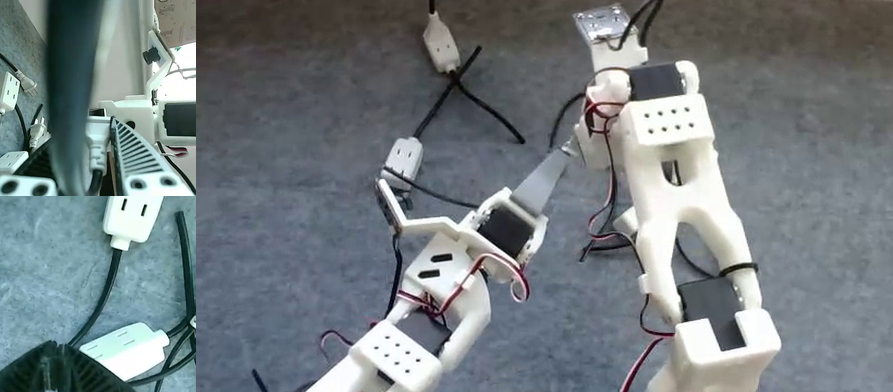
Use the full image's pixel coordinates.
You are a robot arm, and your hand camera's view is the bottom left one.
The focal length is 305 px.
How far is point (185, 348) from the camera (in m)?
0.22
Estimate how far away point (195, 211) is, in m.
0.20
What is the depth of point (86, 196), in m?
0.19
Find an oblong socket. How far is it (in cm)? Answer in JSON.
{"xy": [124, 348], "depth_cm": 20.8}
